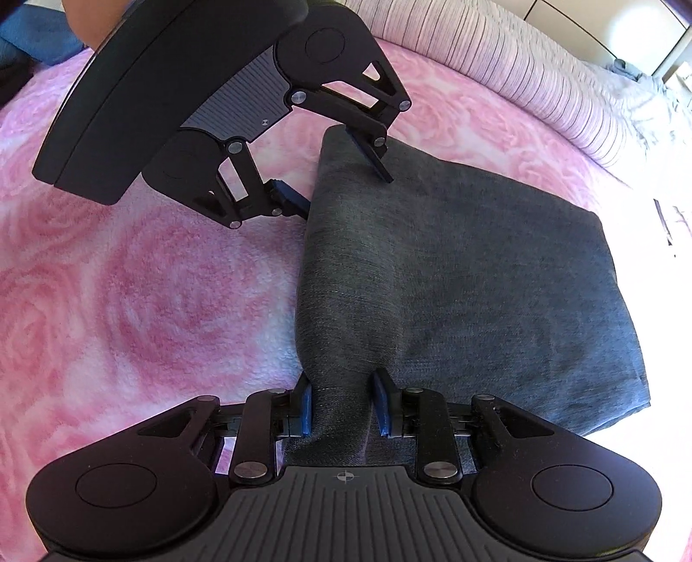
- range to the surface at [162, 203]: 205 mm
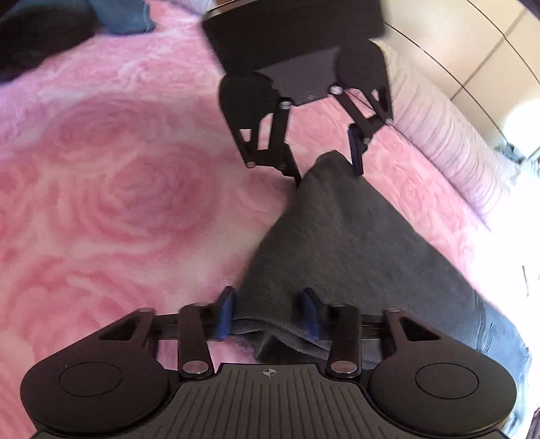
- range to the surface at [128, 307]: 146 mm
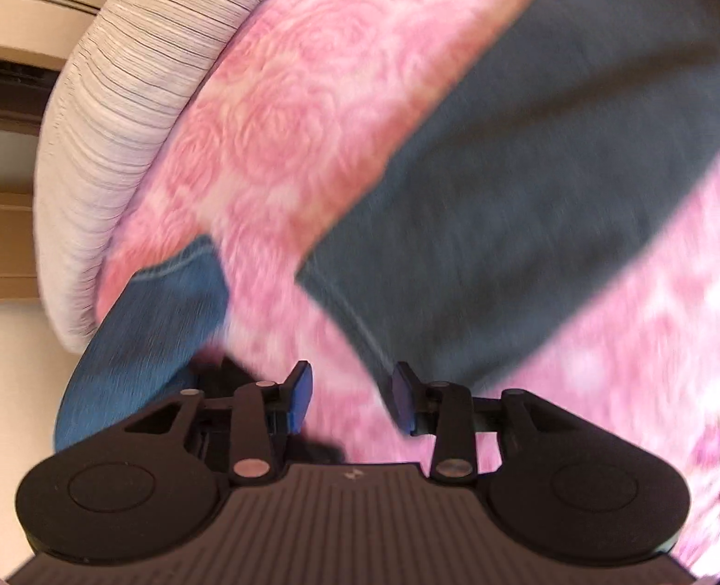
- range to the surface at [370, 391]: 252 mm
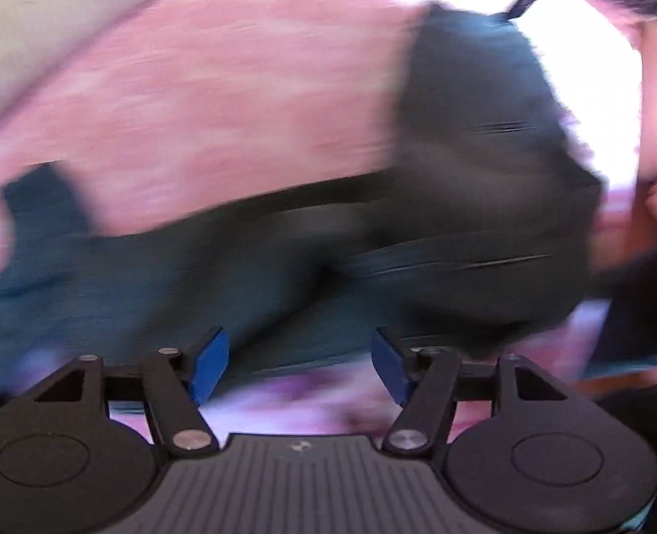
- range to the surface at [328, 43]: 412 mm
